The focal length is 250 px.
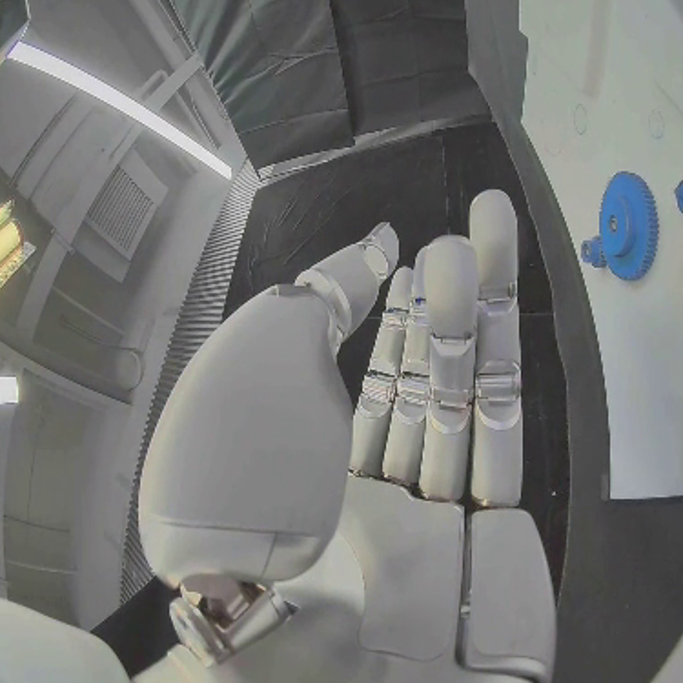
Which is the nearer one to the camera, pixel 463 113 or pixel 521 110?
pixel 521 110

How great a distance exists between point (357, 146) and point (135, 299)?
5.278ft

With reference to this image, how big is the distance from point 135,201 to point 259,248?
48.13 inches

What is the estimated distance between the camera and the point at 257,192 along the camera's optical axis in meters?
1.398

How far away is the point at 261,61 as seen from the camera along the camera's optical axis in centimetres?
74.4

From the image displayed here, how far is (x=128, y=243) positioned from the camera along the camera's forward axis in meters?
1.310

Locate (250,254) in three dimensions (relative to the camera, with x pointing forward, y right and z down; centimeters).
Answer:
(119.5, -47.2, -36.3)

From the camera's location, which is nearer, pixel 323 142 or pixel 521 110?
pixel 521 110

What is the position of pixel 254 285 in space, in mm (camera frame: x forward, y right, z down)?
(1096, -408, -211)

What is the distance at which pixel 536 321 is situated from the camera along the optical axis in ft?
1.839

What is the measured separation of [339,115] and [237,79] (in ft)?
1.647

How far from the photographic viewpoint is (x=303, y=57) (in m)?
0.724

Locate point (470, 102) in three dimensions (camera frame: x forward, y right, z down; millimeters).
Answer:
(723, 520, -752)

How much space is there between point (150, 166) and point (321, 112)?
5.067 ft

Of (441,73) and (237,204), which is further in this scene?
(237,204)

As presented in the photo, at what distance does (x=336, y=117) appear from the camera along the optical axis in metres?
0.956

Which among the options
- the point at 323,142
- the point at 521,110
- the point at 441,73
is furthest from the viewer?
the point at 323,142

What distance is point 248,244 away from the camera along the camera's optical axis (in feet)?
4.040

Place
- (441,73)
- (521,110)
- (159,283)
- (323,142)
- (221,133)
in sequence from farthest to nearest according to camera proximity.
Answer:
1. (221,133)
2. (159,283)
3. (323,142)
4. (441,73)
5. (521,110)

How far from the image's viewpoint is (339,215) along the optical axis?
972 mm

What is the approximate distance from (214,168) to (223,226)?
64.6 centimetres

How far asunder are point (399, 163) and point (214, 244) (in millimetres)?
1216

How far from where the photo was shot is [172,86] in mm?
1136
